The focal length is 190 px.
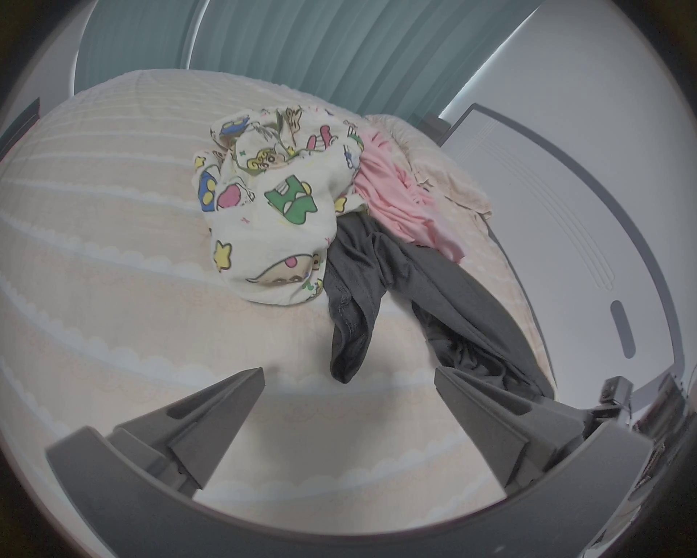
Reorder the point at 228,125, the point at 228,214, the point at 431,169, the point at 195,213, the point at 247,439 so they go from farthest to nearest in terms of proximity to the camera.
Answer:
the point at 431,169 > the point at 228,125 > the point at 195,213 > the point at 228,214 > the point at 247,439

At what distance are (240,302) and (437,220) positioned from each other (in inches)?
9.94

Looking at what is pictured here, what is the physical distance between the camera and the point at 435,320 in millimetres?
195

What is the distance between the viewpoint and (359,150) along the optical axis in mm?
183

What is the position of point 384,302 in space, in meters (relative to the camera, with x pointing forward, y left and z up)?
(0.206, -0.040, -0.026)

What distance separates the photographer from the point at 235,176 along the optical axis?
0.158 m

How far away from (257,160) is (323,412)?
26.7 centimetres

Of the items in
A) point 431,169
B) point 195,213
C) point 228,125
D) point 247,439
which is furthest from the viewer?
point 431,169

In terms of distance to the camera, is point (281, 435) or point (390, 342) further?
point (390, 342)

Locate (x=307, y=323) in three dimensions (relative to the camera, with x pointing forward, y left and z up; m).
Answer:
(0.155, 0.034, -0.037)

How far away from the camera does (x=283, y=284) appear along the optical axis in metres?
0.142

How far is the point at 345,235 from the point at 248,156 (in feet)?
0.500

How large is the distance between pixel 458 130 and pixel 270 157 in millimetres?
1182

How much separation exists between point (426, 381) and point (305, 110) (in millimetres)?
361

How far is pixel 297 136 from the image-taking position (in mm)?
200

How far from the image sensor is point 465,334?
15.1 cm

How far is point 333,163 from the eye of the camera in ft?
0.530

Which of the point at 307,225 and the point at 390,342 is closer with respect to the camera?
the point at 307,225

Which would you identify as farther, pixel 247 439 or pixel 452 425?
pixel 452 425

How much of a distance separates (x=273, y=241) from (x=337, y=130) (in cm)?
17.1

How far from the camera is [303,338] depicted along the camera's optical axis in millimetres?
146

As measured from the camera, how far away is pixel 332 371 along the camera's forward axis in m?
0.136

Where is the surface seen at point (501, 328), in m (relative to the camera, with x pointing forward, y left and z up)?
(0.153, -0.154, -0.049)
